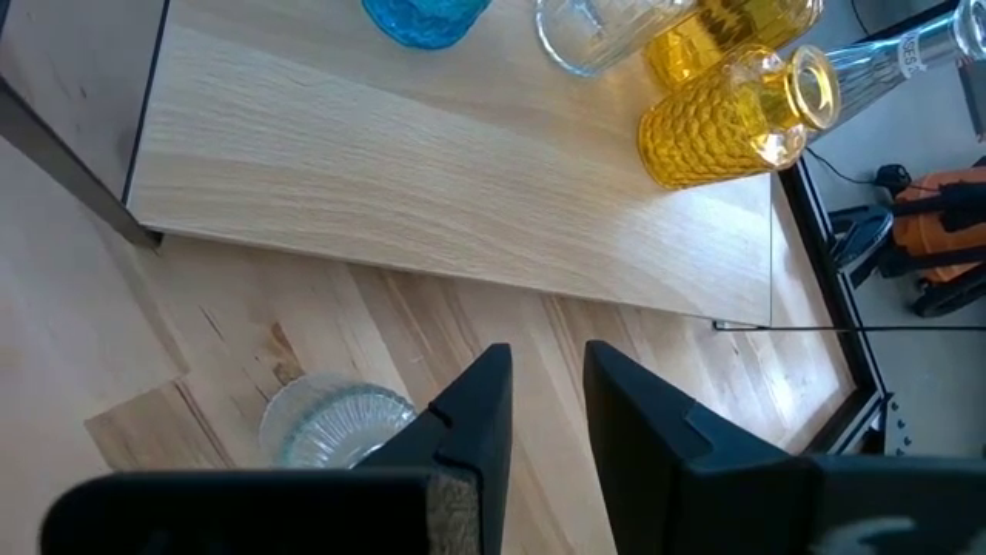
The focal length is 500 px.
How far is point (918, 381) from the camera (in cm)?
227.4
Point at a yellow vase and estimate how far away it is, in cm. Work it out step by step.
Location: (724, 131)
Edge pixels: (708, 71), (773, 168)
Span in the image = sqrt((773 - 708)^2 + (168 - 71)^2) = 117 px
Actual span: about 6.5 cm
Distance from the camera = focal length * actual span / span in the image = 500 * 6.5 / 117 = 27.8 cm
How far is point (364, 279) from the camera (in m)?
0.281
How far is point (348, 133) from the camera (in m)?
0.238
